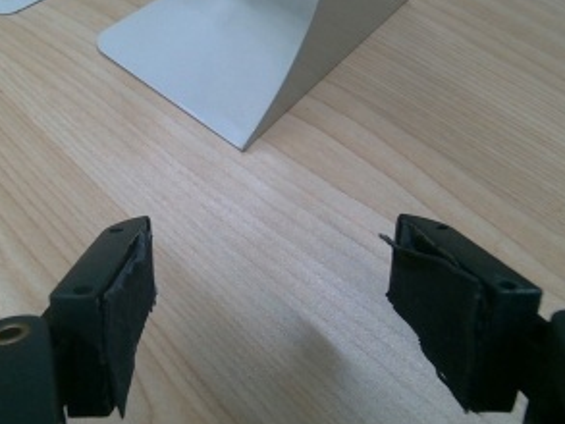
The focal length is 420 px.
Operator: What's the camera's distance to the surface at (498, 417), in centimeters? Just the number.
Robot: 11.9
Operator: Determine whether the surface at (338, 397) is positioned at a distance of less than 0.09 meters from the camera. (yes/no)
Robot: No
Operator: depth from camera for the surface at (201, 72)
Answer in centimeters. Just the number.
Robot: 17.1
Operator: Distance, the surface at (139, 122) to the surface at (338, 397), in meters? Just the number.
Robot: 0.116
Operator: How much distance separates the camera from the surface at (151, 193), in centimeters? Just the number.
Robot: 14.0
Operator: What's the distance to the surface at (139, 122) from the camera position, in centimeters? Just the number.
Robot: 15.4
